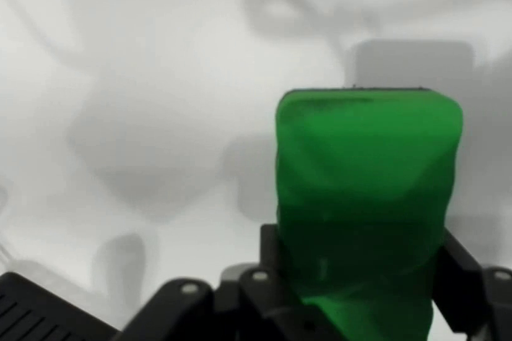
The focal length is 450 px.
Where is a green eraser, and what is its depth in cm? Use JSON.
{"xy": [367, 139], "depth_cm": 13.7}
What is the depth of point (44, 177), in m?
0.288
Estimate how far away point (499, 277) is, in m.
0.123
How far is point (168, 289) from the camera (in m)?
0.116
